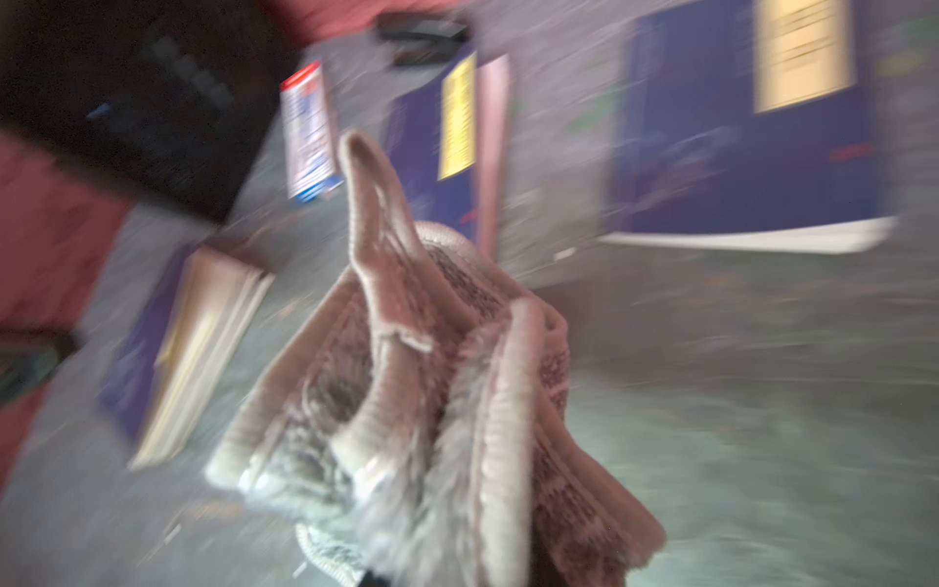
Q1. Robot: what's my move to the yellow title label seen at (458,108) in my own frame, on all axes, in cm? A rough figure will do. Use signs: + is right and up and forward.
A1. -1, 9, 28

